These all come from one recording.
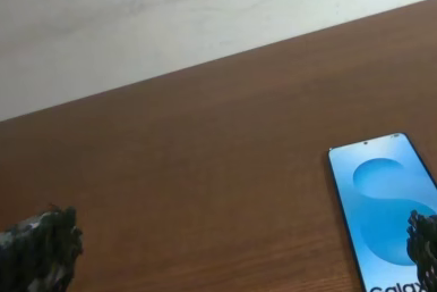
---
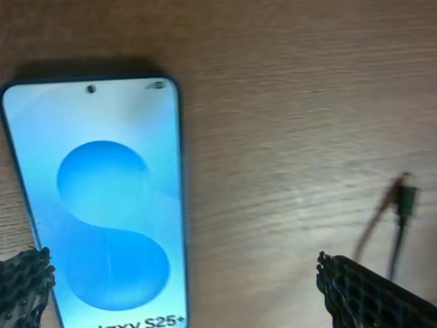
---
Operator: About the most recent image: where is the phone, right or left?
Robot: left
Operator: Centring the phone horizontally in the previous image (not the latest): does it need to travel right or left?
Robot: left
